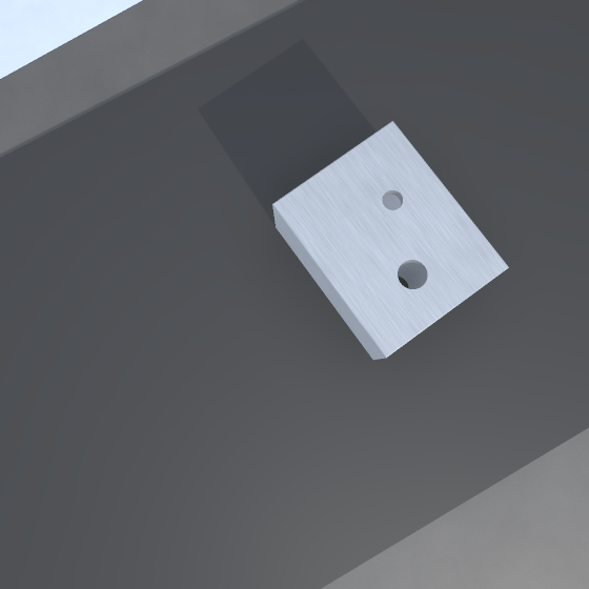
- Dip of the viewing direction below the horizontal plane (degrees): 82°
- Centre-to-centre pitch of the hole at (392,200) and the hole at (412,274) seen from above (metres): 0.035 m
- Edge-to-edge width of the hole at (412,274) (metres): 0.013 m
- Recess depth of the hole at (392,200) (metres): 0.005 m
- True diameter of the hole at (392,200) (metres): 0.010 m
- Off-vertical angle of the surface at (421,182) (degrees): 90°
